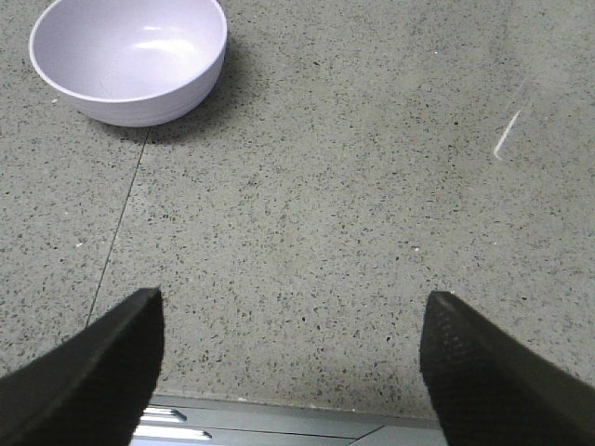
Of the spot at 508,72 and the spot at 327,265, the camera is closer to the spot at 327,265.
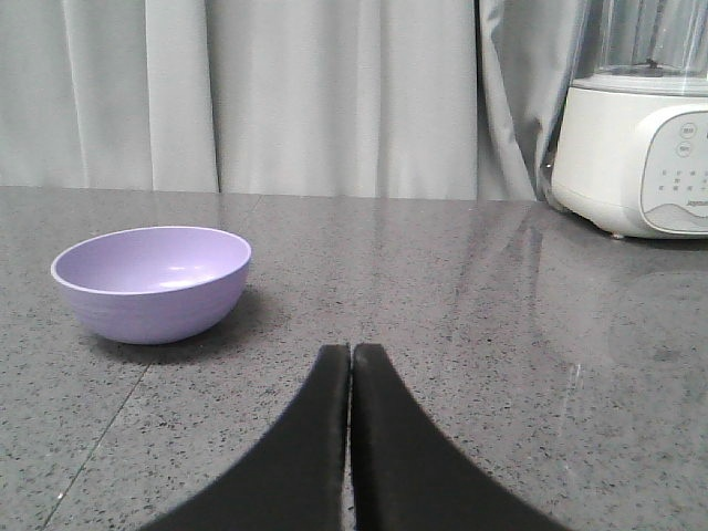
Of the spot at 376,440 and the spot at 461,209, the camera is closer to the spot at 376,440.
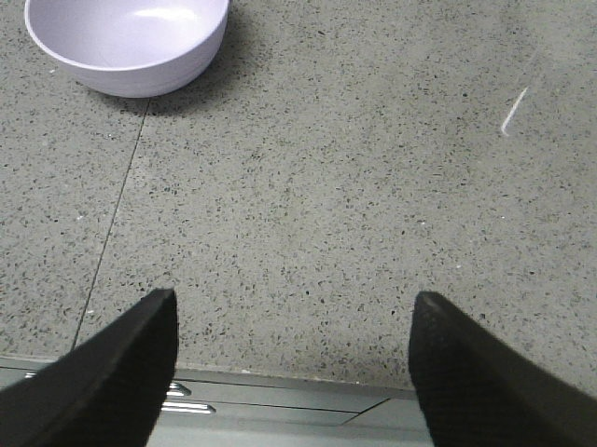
Of the spot at 154,380 and the spot at 150,132, the camera is closer to the spot at 154,380.
